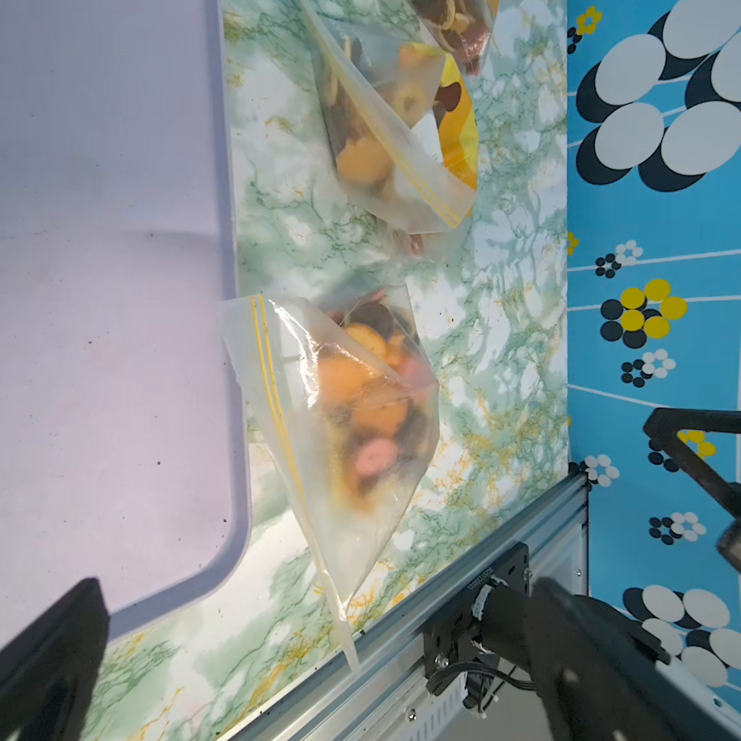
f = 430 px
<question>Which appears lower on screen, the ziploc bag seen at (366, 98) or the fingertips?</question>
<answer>the fingertips</answer>
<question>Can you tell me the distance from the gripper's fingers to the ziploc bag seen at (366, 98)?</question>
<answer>258 mm</answer>
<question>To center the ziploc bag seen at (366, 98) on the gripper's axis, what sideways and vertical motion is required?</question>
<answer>36 mm right, 100 mm up</answer>
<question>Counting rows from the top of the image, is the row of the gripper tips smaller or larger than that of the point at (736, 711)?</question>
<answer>smaller</answer>
